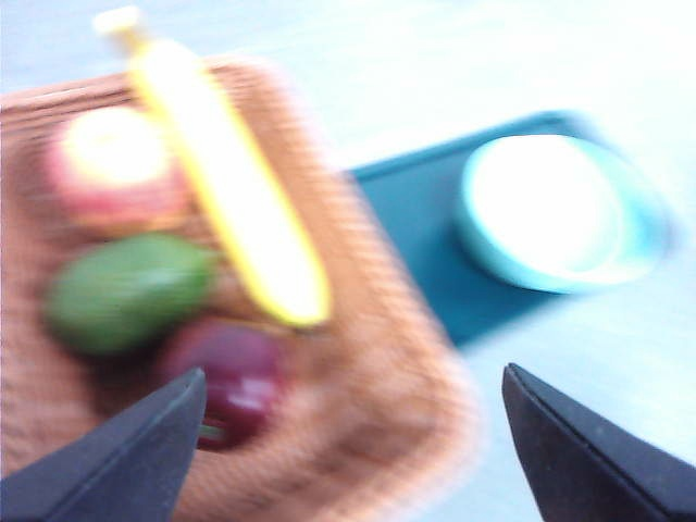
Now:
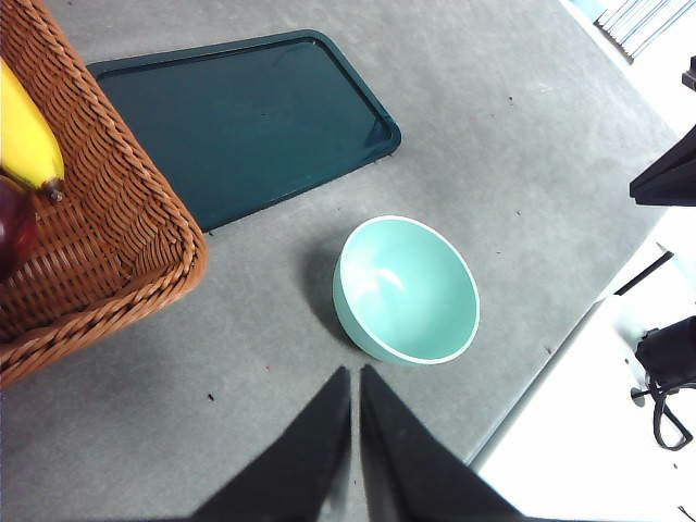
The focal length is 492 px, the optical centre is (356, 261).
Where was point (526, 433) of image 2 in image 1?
out of view
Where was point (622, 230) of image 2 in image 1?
out of view
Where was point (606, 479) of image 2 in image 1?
out of view
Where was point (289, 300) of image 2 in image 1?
hidden
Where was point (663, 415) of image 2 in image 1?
out of view
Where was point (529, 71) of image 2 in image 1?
out of view
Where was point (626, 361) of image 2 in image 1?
out of view
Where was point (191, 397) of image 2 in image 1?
out of view
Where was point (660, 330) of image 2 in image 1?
out of view
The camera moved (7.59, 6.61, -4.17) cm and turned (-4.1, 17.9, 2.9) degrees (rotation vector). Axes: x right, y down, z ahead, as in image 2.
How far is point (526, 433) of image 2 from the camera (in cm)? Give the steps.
In image 1: out of view, so can't triangulate
Estimated depth ≈ 42.4 cm
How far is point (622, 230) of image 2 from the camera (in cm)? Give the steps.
In image 1: out of view, so can't triangulate
Estimated depth ≈ 64.4 cm
